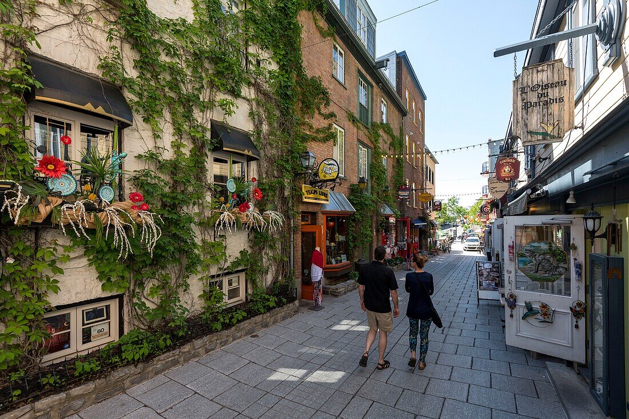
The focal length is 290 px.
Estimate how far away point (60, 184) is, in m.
3.605
